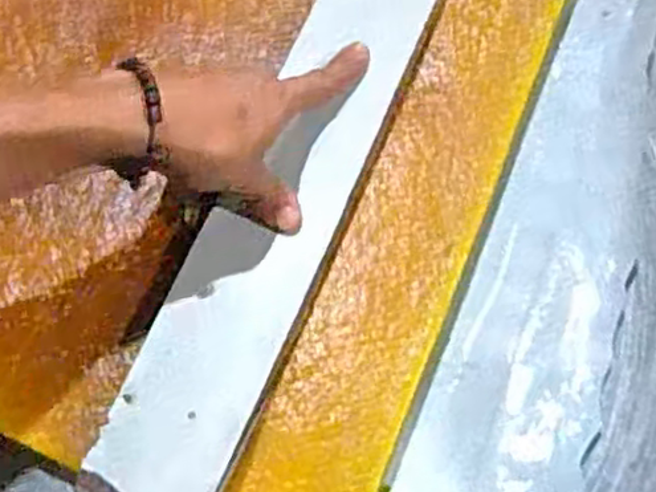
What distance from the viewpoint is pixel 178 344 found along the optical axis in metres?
0.481

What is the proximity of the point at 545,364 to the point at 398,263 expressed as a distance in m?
0.103

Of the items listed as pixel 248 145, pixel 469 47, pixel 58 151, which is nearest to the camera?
pixel 58 151

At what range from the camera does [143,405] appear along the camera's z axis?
1.537 ft

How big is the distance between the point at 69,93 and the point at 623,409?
1.144ft

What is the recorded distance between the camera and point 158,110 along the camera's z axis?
15.73 inches

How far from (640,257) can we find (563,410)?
109 mm

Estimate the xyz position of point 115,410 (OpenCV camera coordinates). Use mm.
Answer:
(-114, 88, 467)

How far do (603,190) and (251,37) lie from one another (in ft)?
0.806

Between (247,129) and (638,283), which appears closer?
(247,129)

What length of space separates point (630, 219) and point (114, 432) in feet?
1.094

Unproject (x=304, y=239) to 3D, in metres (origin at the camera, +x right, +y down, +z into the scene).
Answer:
(-0.014, -0.004, 0.490)

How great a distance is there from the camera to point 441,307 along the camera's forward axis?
0.499m

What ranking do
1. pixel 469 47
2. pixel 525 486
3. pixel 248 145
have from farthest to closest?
pixel 469 47
pixel 525 486
pixel 248 145

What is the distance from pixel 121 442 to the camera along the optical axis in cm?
46.1

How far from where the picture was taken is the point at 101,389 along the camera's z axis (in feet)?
1.606

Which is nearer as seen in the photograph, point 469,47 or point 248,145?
point 248,145

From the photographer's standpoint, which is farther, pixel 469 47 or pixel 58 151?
pixel 469 47

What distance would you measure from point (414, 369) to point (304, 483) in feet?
0.281

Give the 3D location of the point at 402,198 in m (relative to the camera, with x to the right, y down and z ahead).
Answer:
(0.044, -0.029, 0.522)

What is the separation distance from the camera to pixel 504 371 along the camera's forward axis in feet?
1.679

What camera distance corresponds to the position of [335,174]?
0.503 m

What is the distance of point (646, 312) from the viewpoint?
527 millimetres
